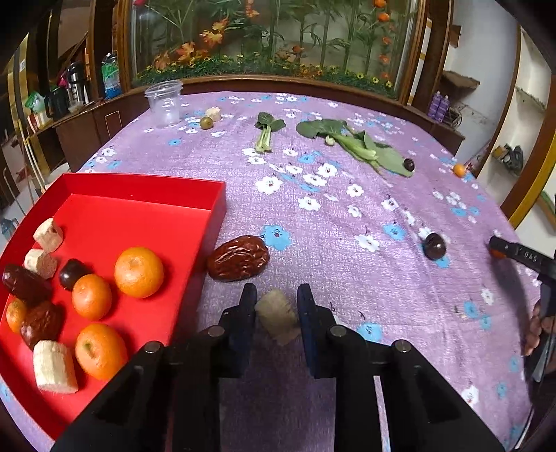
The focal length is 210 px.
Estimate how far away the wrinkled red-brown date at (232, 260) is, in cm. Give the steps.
Physical size: about 4.3 cm
Endpoints: (208, 269), (267, 249)
Apparent size = sqrt((267 - 208)^2 + (269 - 249)^2) = 62 px
Depth = focal length * physical size / apparent size = 210 * 4.3 / 62 = 14.6 cm
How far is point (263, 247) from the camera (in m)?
0.147
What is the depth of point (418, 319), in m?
0.136
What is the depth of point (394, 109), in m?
1.090
